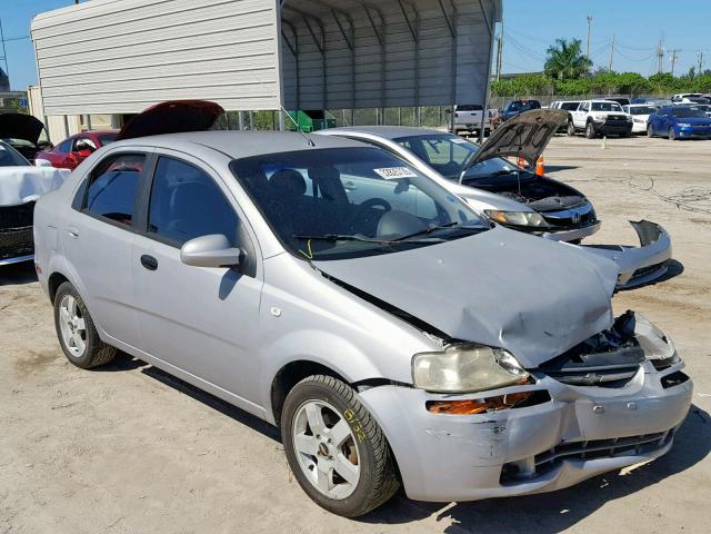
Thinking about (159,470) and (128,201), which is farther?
(128,201)

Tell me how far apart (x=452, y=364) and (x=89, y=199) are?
3058 millimetres

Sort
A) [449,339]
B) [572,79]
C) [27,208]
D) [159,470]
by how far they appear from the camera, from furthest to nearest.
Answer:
[572,79] > [27,208] > [159,470] > [449,339]

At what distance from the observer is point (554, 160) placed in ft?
67.9

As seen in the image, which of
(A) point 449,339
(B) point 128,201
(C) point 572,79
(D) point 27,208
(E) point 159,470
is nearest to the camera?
(A) point 449,339

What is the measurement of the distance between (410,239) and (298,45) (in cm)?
1617

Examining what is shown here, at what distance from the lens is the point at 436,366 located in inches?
104

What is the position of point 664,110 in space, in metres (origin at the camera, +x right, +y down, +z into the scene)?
(13.76, -6.94, 29.31)

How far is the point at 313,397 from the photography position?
3.00 meters

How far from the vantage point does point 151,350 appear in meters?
4.04

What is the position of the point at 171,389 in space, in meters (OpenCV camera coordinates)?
(-1.27, 0.85, 4.55)

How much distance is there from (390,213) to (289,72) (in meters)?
16.2

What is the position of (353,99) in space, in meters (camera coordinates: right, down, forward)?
(-0.04, -4.51, 17.77)

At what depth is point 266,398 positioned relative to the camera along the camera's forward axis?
130 inches

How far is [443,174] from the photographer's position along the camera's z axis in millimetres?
7723

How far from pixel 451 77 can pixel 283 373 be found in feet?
44.6

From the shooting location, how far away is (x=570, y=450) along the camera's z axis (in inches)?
111

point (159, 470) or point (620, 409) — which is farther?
point (159, 470)

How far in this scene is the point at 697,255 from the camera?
7.91 m

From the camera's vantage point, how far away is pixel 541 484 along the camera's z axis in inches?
106

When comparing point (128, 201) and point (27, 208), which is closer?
point (128, 201)

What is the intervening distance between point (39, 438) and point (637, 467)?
11.0 feet

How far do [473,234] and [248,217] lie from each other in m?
1.31
